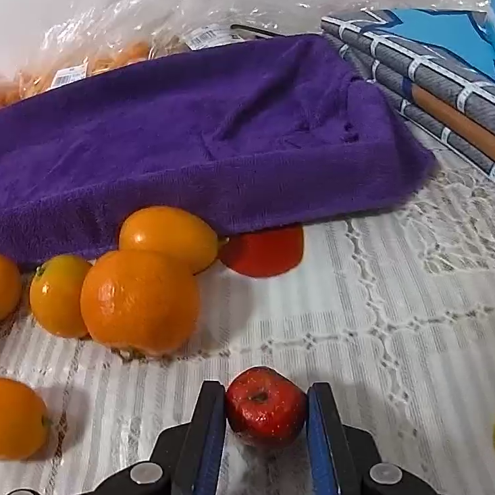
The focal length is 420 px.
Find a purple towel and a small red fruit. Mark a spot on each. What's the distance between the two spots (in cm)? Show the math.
Purple towel: at (251, 136), depth ≈ 23.9 cm
Small red fruit: at (266, 407), depth ≈ 10.6 cm
Offset in the image plane ≈ 12.4 cm
Depth offset = 23.9 - 10.6 = 13.3 cm
Distance = √(offset in the image plane² + depth offset²) = √(12.4² + 13.3²) = 18.2 cm
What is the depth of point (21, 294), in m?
0.189
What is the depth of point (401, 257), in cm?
16.9
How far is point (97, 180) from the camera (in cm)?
24.2
